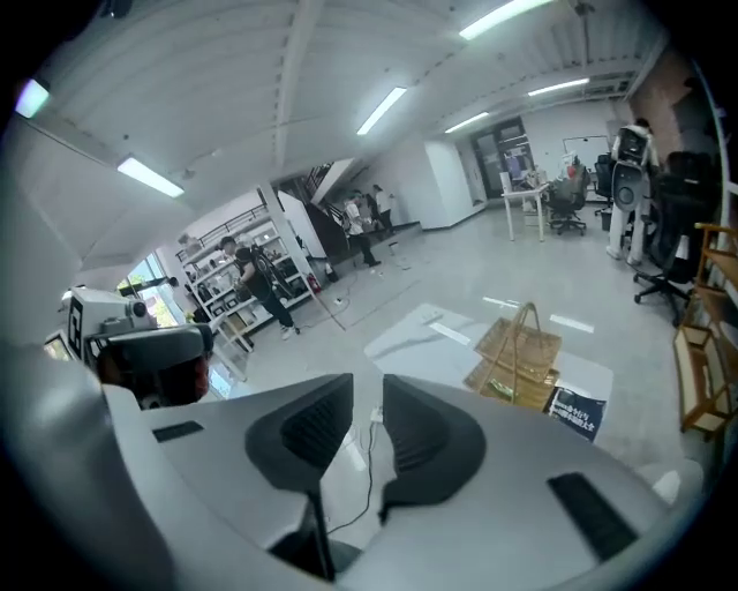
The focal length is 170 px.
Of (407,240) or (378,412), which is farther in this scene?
(407,240)

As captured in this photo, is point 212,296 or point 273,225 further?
point 273,225

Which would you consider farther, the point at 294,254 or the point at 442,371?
the point at 294,254

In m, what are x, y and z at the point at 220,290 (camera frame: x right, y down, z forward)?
(-2.703, -0.022, 2.561)

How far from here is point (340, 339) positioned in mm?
1865

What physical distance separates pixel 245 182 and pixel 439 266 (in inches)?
156.42

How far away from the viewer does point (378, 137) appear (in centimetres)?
336.4

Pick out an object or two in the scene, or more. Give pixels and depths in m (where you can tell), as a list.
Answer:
- book (575, 413)
- basket (516, 359): 0.315 m

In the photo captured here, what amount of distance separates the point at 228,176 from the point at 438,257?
4.019 meters

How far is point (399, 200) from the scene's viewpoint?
5.032 metres

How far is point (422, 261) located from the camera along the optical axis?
298.2cm

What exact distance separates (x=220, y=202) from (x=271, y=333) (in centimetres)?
276.4

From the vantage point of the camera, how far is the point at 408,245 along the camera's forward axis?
4.280 meters

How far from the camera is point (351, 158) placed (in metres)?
3.846

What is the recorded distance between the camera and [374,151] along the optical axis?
3.932 meters

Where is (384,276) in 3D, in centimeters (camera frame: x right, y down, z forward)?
(23.3, -26.6, 304.5)

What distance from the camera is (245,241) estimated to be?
2.654 m

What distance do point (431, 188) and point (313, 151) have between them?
3020mm
